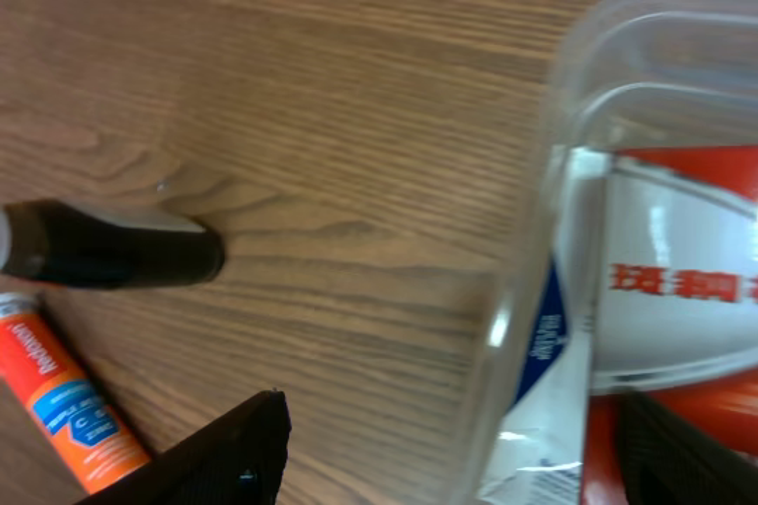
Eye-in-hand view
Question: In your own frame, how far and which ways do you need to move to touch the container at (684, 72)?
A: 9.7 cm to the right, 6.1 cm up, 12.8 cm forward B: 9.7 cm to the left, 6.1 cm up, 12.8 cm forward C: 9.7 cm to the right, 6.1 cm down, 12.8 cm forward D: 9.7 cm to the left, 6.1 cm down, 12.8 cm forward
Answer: A

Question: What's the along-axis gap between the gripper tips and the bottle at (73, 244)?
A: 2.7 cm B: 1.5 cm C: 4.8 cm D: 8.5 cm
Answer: D

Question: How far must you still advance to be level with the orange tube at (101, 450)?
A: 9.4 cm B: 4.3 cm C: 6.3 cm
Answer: A

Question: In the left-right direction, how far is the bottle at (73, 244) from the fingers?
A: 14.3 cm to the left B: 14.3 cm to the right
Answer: A

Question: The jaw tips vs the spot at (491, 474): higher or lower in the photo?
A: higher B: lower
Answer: A

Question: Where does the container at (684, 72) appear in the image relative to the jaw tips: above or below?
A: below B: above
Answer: B

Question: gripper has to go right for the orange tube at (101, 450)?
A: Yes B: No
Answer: B

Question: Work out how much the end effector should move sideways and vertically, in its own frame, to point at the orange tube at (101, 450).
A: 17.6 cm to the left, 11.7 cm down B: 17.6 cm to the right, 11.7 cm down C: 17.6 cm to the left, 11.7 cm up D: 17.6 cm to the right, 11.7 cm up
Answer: A

